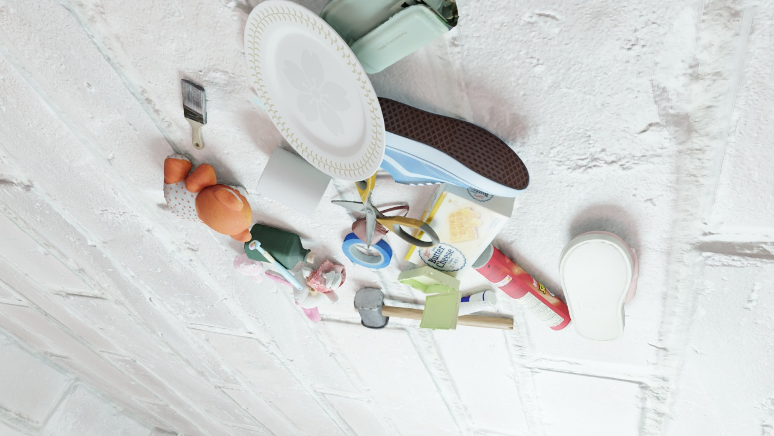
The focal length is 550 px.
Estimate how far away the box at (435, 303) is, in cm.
98.2
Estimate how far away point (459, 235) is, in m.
0.836
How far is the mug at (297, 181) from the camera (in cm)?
89.1
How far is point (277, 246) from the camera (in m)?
1.040
